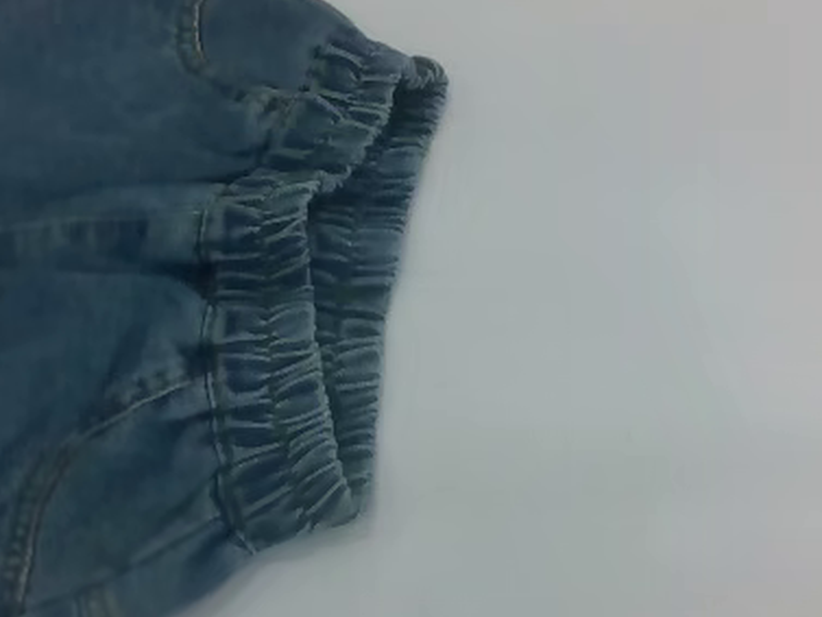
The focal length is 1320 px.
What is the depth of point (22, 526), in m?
0.457
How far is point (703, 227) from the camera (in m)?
0.511
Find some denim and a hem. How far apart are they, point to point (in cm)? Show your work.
Denim: at (142, 271), depth ≈ 51.4 cm
Hem: at (301, 245), depth ≈ 51.2 cm
Offset across the image ≈ 6.2 cm
Depth offset = 51.4 − 51.2 = 0.2 cm
Distance = √(offset across the image² + depth offset²) = √(6.2² + 0.2²) = 6.2 cm
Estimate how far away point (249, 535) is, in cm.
44.7
